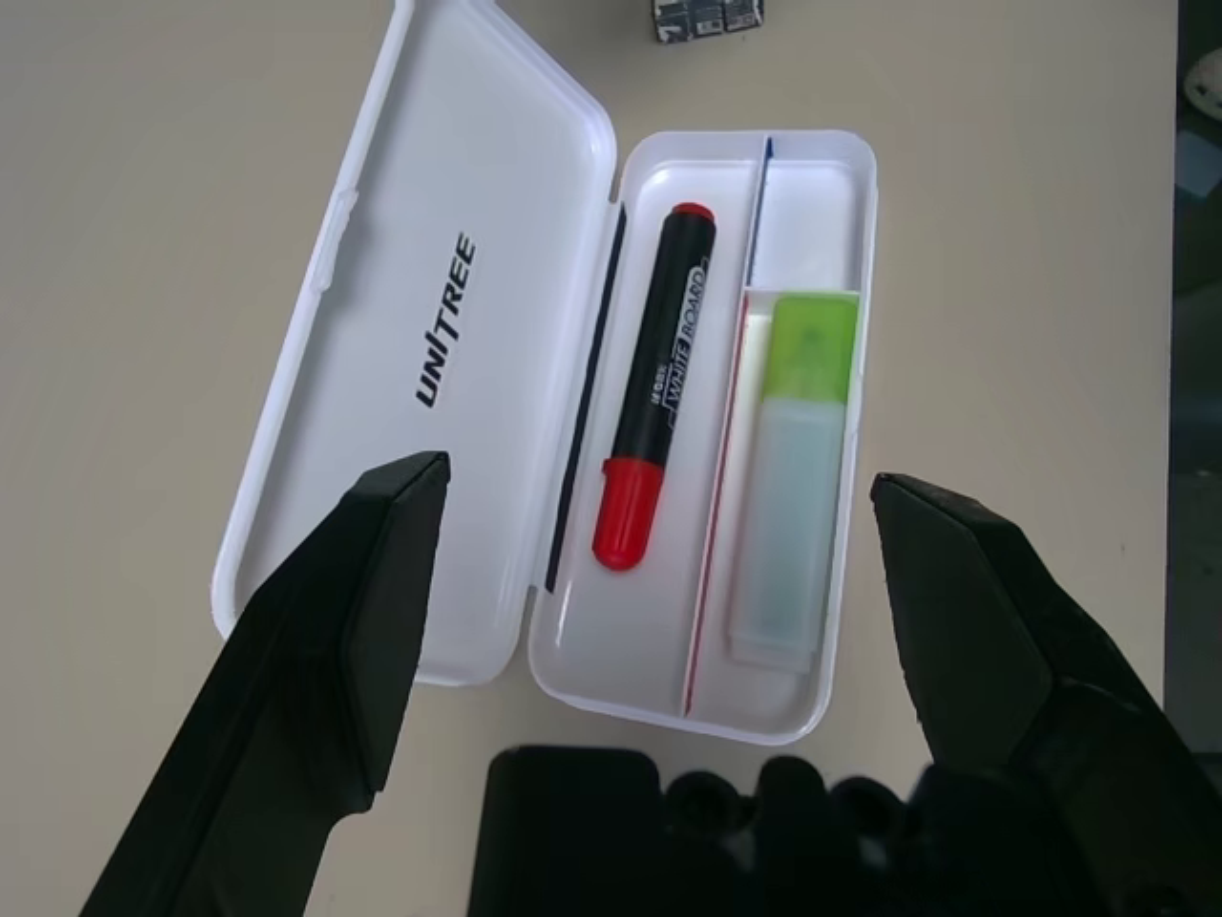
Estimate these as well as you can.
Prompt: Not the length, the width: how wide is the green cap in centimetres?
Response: 2.6 centimeters

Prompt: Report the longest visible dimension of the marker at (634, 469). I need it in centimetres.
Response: 12.6 centimeters

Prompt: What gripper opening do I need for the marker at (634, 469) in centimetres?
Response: 1.7 centimeters

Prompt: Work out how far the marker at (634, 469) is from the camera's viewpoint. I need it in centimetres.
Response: 23.1 centimeters

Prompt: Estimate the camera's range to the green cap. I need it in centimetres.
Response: 23.6 centimeters

